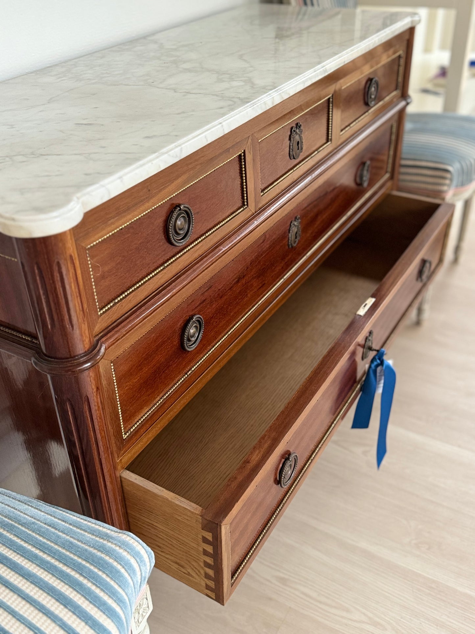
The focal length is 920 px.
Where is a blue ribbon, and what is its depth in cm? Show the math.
Position in the image: (369, 400)
Endpoints: (378, 467), (382, 348)
Span in pixels = √((382 − 378)² + (467 − 348)²) = 119 px
Physical span ≈ 23.0 cm
Depth = focal length × physical span / span in pixels = 920 × 23.0 / 119 = 177.8 cm
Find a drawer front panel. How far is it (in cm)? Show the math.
Position in the image: (323, 409)
Endpoints: (232, 576), (445, 224)
Span in pixels = √((445 − 232)² + (576 − 224)²) = 411 px
Physical span ≈ 72.4 cm
Depth = focal length × physical span / span in pixels = 920 × 72.4 / 411 = 162.1 cm
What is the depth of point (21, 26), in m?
1.662
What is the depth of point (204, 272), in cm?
150.4
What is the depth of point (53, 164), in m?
1.307
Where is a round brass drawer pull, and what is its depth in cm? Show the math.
Position in the image: (180, 225)
Endpoints: (175, 246), (183, 205)
Span in pixels = √((183 − 175)² + (246 − 205)²) = 42 px
Physical span ≈ 6.5 cm
Depth = focal length × physical span / span in pixels = 920 × 6.5 / 42 = 142.4 cm
